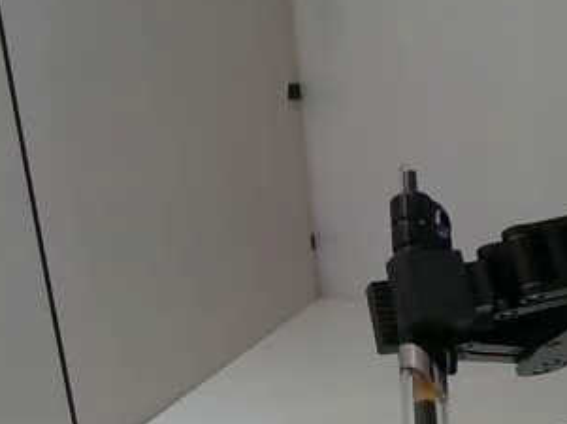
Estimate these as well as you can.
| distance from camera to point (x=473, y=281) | 18.4 centimeters |
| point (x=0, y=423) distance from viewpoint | 51.5 centimeters |
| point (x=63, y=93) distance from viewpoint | 56.1 centimeters |
